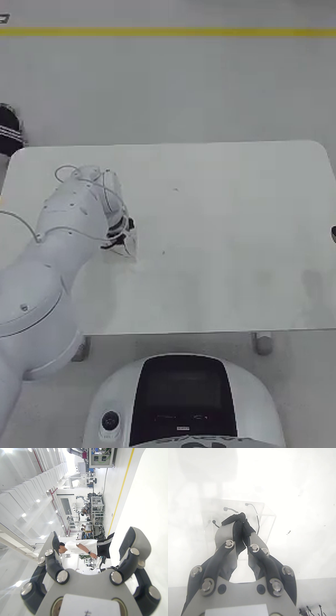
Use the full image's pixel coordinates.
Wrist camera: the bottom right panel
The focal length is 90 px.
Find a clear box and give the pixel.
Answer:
(271,523)

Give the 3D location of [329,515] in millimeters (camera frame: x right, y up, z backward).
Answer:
(151, 34, -195)

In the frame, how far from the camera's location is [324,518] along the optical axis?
0.197 m

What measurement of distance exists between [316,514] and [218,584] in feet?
0.673

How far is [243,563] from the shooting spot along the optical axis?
0.247m

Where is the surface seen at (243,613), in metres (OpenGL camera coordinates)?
(-0.005, -0.043, -0.053)

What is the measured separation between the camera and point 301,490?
0.149 meters

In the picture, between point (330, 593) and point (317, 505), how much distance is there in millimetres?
3761

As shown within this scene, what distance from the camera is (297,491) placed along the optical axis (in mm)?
150

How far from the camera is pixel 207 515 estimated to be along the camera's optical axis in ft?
0.472

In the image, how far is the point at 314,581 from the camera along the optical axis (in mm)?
2196

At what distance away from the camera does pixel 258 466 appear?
116 mm

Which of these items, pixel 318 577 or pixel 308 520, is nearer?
pixel 308 520

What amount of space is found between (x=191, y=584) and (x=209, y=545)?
13.0 centimetres

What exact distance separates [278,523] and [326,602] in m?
4.466

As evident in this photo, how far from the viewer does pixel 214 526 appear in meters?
0.160

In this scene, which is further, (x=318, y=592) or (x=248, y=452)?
(x=318, y=592)

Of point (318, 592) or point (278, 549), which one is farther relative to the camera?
point (318, 592)
